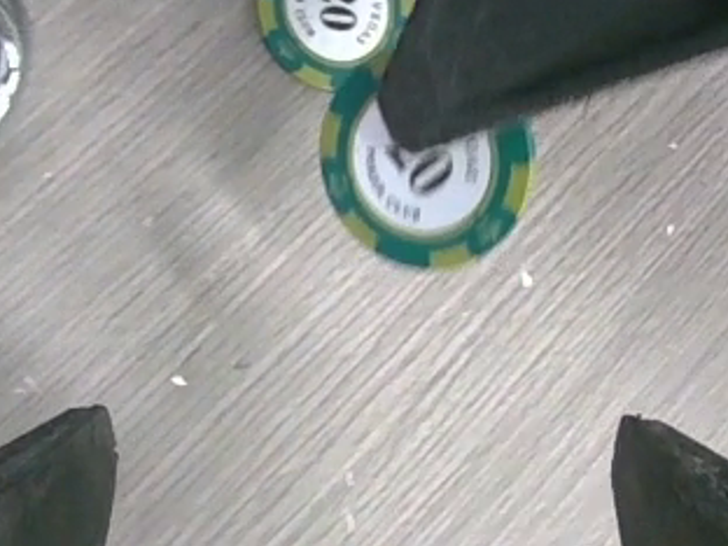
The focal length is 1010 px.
point (514, 162) distance from lens:
0.175 m
closer: point (64, 540) or point (719, 190):
point (64, 540)
point (155, 26) camera range:
0.228 m
viewer distance to point (213, 183):
0.233 m
lens-to-point (66, 395) distance:
0.221 m
